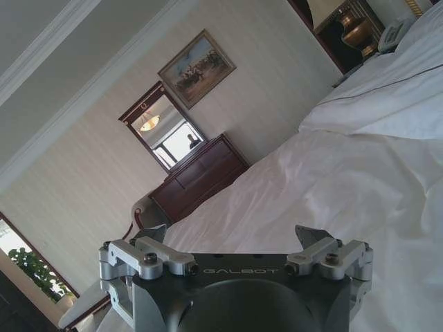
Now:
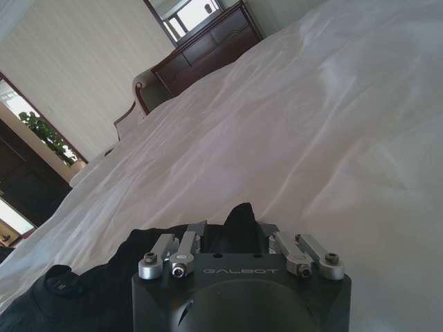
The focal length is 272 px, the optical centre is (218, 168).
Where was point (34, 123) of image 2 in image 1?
[23, 259]
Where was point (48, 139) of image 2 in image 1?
[35, 275]
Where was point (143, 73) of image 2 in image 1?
[141, 199]
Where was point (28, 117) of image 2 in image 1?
[18, 253]
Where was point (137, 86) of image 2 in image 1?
[136, 212]
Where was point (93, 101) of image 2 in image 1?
[89, 230]
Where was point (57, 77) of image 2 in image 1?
[57, 211]
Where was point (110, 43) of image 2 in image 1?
[109, 177]
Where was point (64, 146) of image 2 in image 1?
[51, 281]
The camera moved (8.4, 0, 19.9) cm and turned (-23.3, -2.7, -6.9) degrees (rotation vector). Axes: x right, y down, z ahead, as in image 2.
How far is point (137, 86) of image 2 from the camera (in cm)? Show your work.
Match in image 1: (136, 212)
Lens distortion: small
With the camera's turn undone = (136, 212) rotated by (23.3, 2.7, 6.9) degrees = (150, 90)
Disparity in x = 150 − 137 = 13 px
Pixels from centre = 150 − 218 = -68 px
Depth = (focal length × move right − pixels from centre × move ahead) ÷ disparity = (272 × 8.4 − (-68) × 19.9) ÷ 13 = (2284.8 − (-1353.2)) ÷ 13 = 3638 ÷ 13 = 279.8 cm
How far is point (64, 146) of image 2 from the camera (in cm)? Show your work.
Match in image 1: (51, 281)
Lens distortion: small
With the camera's turn undone = (51, 281) rotated by (23.3, 2.7, 6.9) degrees = (73, 146)
Disparity in x = 73 − 64 = 9 px, too small to triangulate
Depth by eye ≈ 468.8 cm
